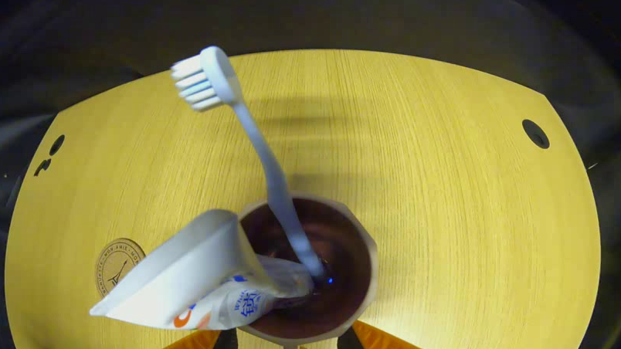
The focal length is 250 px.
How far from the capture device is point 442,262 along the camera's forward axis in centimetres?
18.8

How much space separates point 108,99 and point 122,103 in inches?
2.59

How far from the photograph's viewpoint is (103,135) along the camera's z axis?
0.952 feet

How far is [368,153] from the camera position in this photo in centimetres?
24.1

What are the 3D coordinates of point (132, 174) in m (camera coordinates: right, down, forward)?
(-0.215, -0.009, 0.249)

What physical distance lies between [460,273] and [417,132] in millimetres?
167

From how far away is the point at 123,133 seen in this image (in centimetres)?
28.5

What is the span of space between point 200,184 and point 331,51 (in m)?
0.276

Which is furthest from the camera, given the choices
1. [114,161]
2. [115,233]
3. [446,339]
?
[114,161]

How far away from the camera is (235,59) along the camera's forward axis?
0.331 meters

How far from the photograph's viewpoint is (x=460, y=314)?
0.163 metres

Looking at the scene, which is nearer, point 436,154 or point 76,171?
point 436,154

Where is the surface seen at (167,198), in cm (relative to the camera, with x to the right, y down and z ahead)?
(-15.1, 2.4, 23.1)

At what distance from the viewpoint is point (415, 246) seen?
0.645ft

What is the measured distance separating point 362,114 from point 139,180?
27.0 centimetres

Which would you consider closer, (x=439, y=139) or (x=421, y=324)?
(x=421, y=324)

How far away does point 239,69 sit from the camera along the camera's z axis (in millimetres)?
318

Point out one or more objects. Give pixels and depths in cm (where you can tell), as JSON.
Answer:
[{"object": "cup", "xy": [362, 270]}, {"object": "coaster", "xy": [119, 265], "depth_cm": 19.6}]
